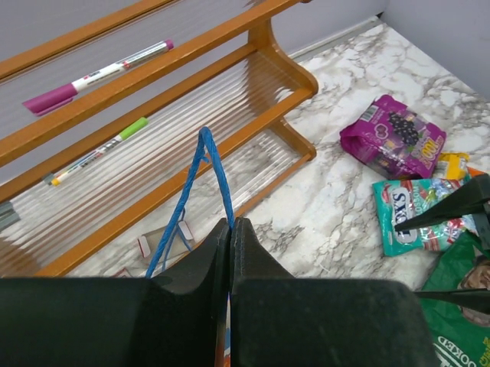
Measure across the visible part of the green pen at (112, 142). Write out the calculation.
Real span ≈ 14.3 cm
Opposite edges: (51, 184), (147, 119)
Span in the image = √((147 - 51)² + (184 - 119)²) = 116 px
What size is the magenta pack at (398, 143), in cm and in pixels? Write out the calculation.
Real span ≈ 16.0 cm
Opposite edges: (359, 117), (434, 168)
Span in the image = √((434 - 359)² + (168 - 117)²) = 91 px
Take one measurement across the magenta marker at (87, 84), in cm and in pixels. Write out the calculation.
Real span ≈ 13.8 cm
Opposite edges: (30, 110), (173, 46)
Span in the image = √((173 - 30)² + (110 - 46)²) = 157 px
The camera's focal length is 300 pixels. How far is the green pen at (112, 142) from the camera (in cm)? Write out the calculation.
Depth = focal length × real span / span in the image = 300 × 14.3 / 116 = 37.0 cm
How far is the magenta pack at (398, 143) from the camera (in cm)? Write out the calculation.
Depth = focal length × real span / span in the image = 300 × 16.0 / 91 = 52.7 cm
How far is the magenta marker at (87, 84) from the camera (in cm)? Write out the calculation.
Depth = focal length × real span / span in the image = 300 × 13.8 / 157 = 26.4 cm
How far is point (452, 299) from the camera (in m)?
0.28
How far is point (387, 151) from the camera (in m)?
0.53
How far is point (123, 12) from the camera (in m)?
0.31
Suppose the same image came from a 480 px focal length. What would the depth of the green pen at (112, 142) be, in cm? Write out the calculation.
Depth = focal length × real span / span in the image = 480 × 14.3 / 116 = 59.2 cm
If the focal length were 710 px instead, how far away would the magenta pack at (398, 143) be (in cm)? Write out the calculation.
Depth = focal length × real span / span in the image = 710 × 16.0 / 91 = 124.8 cm
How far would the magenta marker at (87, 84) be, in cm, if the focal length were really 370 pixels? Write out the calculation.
Depth = focal length × real span / span in the image = 370 × 13.8 / 157 = 32.5 cm
